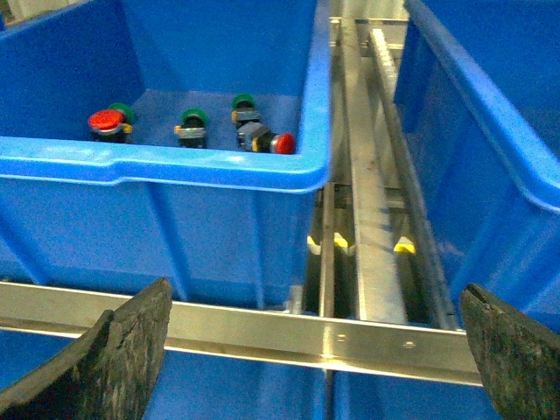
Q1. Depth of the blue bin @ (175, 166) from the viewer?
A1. Roughly 191 mm.

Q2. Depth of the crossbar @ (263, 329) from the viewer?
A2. Roughly 283 mm.

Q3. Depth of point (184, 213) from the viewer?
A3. Roughly 232 mm.

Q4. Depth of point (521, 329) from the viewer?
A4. Roughly 80 mm.

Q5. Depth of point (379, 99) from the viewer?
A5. Roughly 602 mm.

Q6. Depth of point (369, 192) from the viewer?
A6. Roughly 400 mm.

